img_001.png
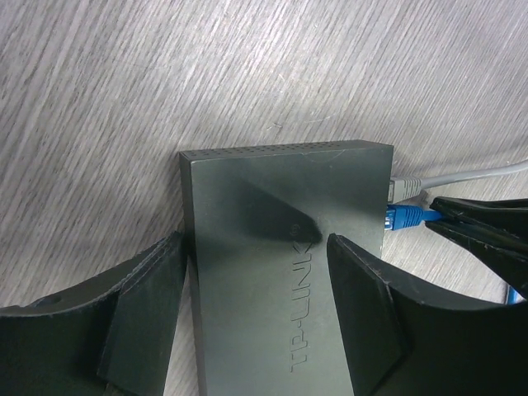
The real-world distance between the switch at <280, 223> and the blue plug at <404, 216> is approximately 84mm.
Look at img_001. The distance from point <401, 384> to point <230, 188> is 84mm.
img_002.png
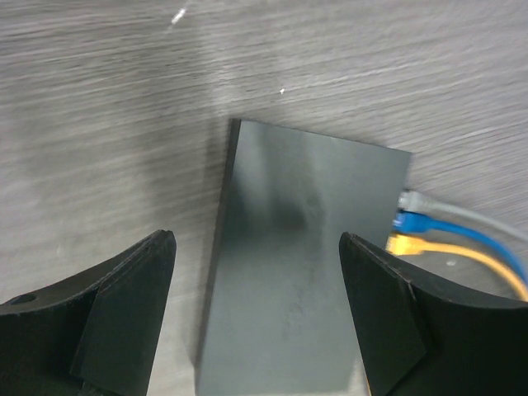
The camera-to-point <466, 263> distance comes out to 240mm.
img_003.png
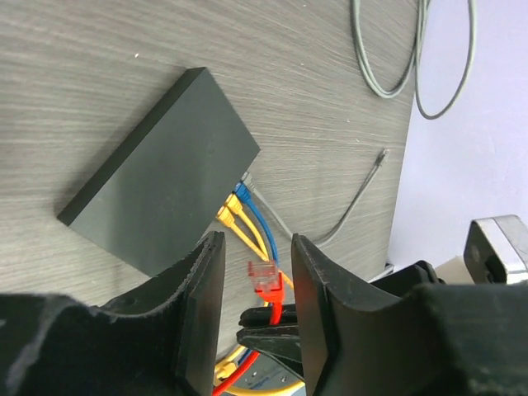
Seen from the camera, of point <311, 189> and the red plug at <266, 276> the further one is point <311, 189>.
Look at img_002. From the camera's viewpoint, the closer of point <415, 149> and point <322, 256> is point <322, 256>.
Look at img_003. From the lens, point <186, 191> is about 268mm away.
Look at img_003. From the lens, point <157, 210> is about 251mm away.
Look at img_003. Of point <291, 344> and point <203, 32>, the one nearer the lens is point <291, 344>.
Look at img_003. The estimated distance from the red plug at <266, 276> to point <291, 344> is 79mm.
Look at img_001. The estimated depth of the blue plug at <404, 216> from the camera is 183mm.
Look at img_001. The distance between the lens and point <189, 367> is 175mm.
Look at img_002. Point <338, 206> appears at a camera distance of 174mm.
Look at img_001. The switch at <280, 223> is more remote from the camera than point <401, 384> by 65mm.
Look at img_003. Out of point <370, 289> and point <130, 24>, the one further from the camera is point <130, 24>.
